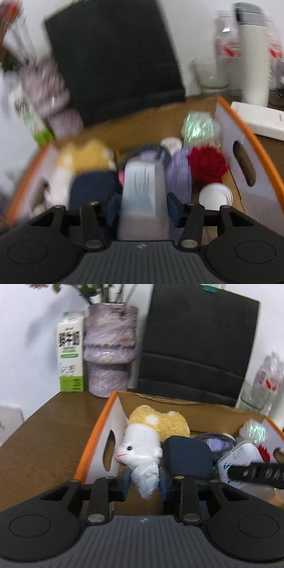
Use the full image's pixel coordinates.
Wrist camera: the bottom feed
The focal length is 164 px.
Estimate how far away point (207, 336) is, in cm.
30.0
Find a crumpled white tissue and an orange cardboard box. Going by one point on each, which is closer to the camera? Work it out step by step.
Crumpled white tissue: pixel (146, 477), depth ≈ 12.5 cm
Orange cardboard box: pixel (100, 435), depth ≈ 18.7 cm
Compare the depths: 12.5 < 18.7
Answer: crumpled white tissue
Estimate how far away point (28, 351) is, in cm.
45.7
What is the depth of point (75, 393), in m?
0.424
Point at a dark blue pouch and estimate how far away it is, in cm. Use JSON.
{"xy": [187, 457], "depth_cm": 20.2}
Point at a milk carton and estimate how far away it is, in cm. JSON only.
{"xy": [71, 354], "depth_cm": 36.5}
